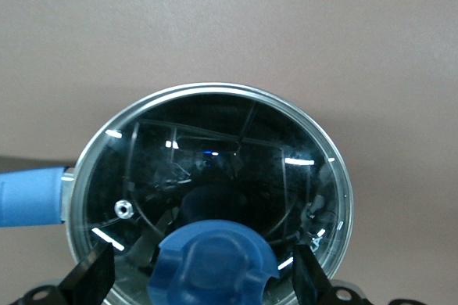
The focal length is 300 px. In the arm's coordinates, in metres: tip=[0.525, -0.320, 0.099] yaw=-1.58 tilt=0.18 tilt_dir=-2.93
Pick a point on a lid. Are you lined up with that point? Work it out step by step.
Lid: at (199, 151)
Going straight down, the gripper lands at: (204, 249)
Gap right in the picture ≈ -0.002 m
Gap up in the picture ≈ 0.044 m
Picture right, in the arm's axes = (cos(yaw), sin(yaw)) = (cos(-1.58), sin(-1.58)) = (-0.009, -1.000)
Picture up, in the arm's axes = (-sin(yaw), cos(yaw)) = (1.000, -0.009)
Move = gap right × picture right + gap up × picture up = -0.002 × (-0.009, -1.000) + 0.044 × (1.000, -0.009) = (0.044, 0.002) m
Goal = tip + move = (0.525, -0.320) + (0.044, 0.002) = (0.569, -0.318) m
Distance to move = √(0.044² + 0.002²) = 0.044 m
Lined up (within 0.02 m)? 0.044 ≥ 0.02, so no
